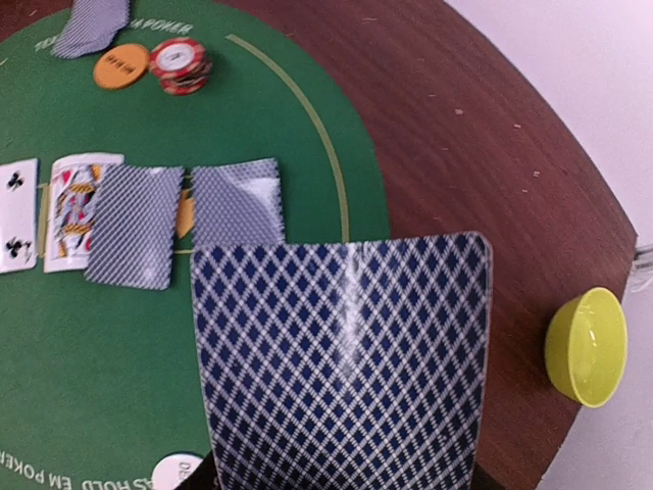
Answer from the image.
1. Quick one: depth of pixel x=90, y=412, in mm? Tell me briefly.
Along the camera's viewing axis, pixel x=90, y=412 is 175 mm out.
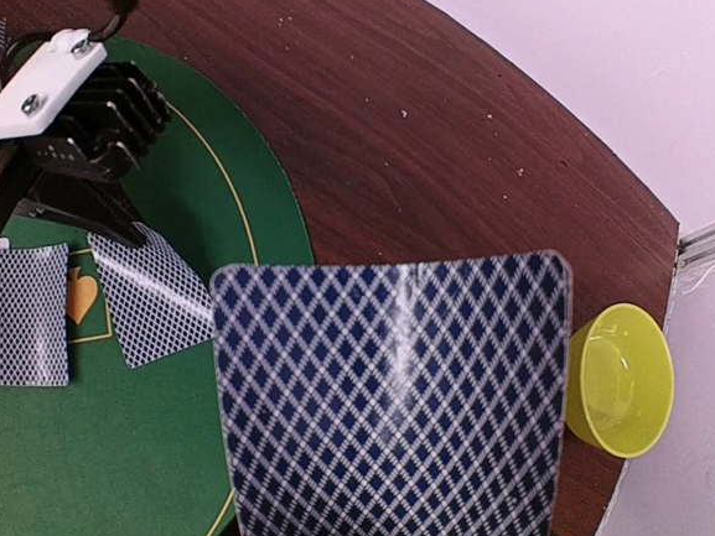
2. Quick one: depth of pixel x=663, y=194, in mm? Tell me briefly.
Along the camera's viewing axis, pixel x=663, y=194 is 394 mm out.
